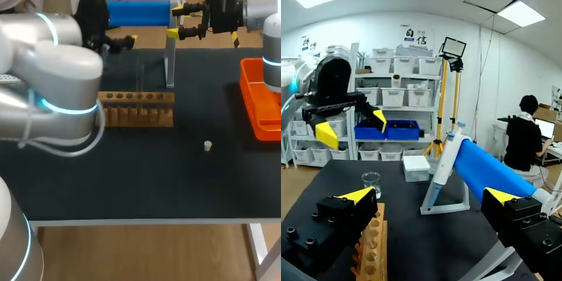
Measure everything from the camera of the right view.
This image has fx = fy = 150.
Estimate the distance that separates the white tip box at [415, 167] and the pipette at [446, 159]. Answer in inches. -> About 12.3 inches
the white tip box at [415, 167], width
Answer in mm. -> About 108 millimeters
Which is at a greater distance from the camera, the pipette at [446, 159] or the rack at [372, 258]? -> The pipette
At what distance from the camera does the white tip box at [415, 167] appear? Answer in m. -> About 0.603 meters
